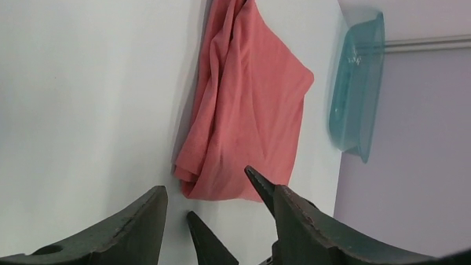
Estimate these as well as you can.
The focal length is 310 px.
Q1. how far do I still have to push forward to be even with the red cloth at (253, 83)
A rough figure will do. Write numbers in words.
A1. one hundred ninety-five millimetres

Q2. Find the left/right offset of the red cloth relative to the tips of the gripper. A rough figure will do. Write numbers in words.
A2. right by thirty-nine millimetres

